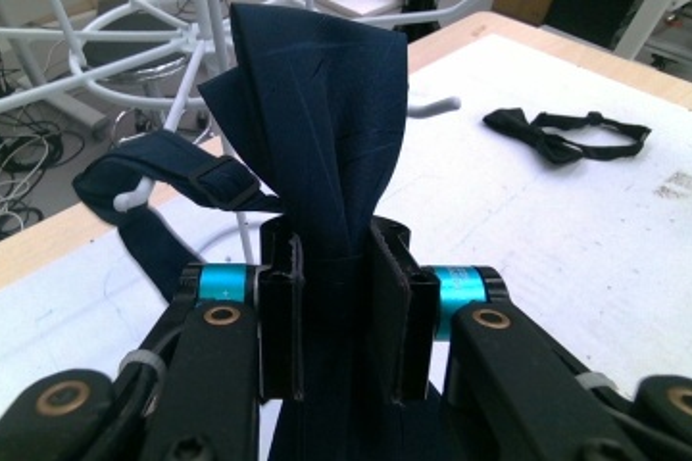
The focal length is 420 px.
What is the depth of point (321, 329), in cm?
9.4
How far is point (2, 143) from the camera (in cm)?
140.3
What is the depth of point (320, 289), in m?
0.09
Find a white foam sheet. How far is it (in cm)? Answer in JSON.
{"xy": [583, 227], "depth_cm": 36.0}
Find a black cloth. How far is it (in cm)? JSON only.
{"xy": [560, 150], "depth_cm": 40.5}
